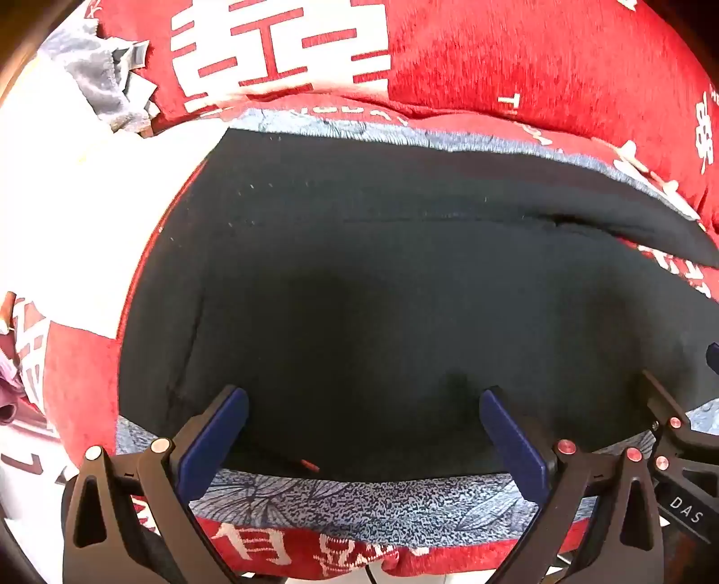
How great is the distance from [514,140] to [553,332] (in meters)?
0.27

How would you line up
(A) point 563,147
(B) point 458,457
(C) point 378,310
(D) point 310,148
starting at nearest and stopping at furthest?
1. (B) point 458,457
2. (C) point 378,310
3. (D) point 310,148
4. (A) point 563,147

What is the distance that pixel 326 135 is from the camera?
0.718 feet

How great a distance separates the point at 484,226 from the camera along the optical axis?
157 mm

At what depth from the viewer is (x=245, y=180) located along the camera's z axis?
0.602 feet

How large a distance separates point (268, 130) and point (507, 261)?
0.774 ft

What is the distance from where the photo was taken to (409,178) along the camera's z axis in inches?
7.35

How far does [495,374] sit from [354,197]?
0.443 ft

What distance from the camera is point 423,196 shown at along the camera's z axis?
0.565 feet

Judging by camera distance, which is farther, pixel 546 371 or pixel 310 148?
pixel 310 148

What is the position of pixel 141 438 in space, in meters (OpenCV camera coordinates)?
(-0.126, 0.076, 0.108)

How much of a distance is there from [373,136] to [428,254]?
0.15m

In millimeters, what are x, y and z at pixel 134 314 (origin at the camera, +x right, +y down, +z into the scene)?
(-151, 6, 139)

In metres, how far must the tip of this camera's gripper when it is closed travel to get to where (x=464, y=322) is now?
0.06

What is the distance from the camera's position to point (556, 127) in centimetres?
28.9

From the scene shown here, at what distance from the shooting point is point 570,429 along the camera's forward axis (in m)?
0.11

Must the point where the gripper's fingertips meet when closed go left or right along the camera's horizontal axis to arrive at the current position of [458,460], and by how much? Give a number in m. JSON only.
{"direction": "right", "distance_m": 0.044}

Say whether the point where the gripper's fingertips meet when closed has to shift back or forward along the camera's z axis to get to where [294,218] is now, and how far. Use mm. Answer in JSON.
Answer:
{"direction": "forward", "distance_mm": 34}

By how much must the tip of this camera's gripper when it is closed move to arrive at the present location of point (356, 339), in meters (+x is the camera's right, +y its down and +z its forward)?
(-0.003, -0.019, 0.000)

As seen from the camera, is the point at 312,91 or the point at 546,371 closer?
the point at 546,371

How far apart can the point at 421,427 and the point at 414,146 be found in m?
0.23

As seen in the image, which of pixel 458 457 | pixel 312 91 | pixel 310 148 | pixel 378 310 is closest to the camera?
pixel 458 457

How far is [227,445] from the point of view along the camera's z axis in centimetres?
8.7

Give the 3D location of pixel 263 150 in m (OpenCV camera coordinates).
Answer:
(-0.085, -0.133, 0.200)

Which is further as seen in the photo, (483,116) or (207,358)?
(483,116)

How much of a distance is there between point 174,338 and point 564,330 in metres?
0.22

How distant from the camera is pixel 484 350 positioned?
127 mm
